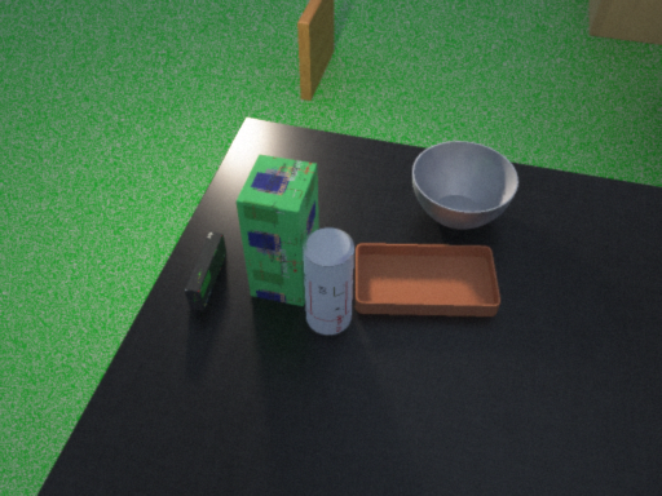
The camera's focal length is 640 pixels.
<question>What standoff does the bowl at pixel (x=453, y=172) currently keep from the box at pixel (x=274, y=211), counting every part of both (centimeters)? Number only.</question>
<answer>13.7</answer>
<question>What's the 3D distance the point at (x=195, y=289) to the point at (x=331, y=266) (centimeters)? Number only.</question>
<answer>18.6</answer>
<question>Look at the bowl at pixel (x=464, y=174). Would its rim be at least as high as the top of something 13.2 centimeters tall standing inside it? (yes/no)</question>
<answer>No.</answer>
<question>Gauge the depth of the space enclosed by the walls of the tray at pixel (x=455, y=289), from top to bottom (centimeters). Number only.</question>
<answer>1.9</answer>
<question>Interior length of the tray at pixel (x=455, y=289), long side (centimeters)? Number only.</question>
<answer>16.6</answer>
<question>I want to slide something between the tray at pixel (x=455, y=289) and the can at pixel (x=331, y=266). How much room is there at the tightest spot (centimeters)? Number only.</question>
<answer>0.8</answer>
